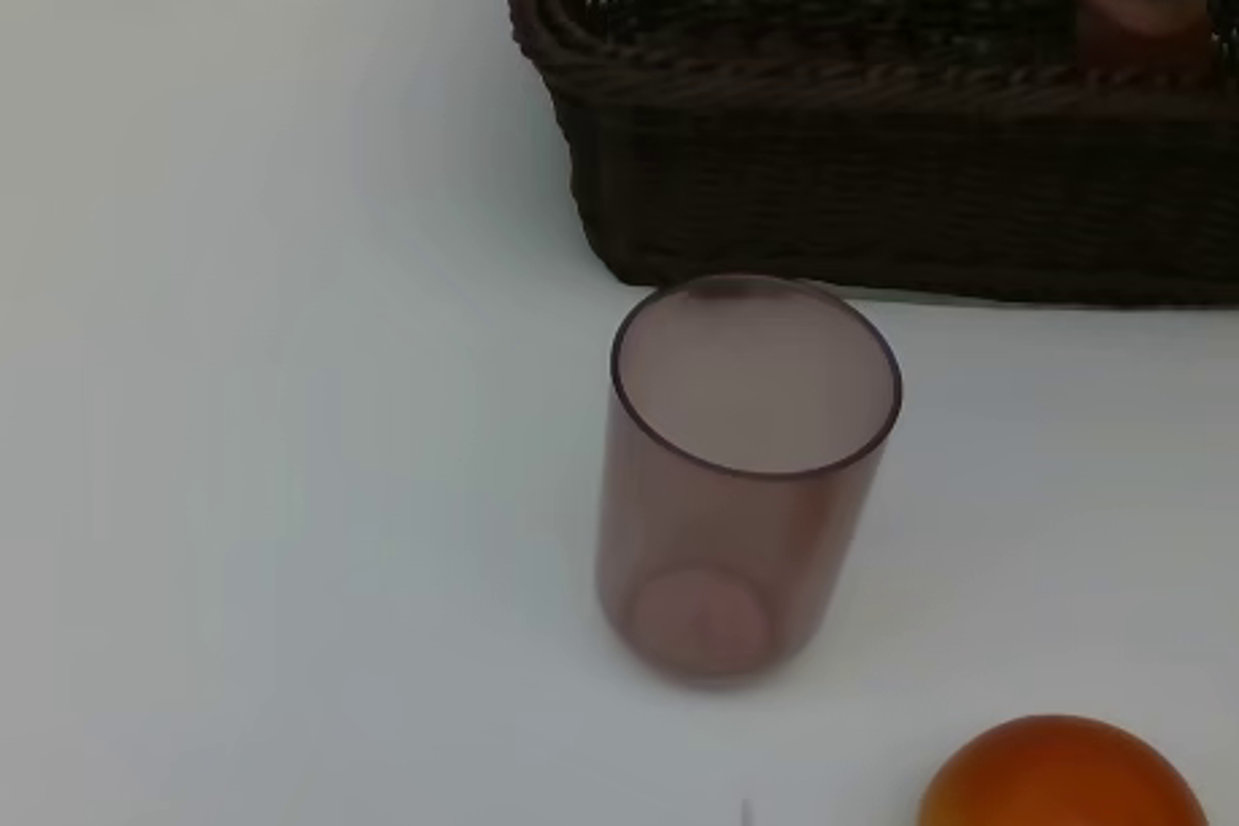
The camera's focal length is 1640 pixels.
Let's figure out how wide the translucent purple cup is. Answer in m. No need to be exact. 0.06
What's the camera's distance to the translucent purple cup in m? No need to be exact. 0.44
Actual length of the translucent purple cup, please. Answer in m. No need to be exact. 0.11
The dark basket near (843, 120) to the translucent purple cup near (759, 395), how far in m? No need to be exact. 0.10
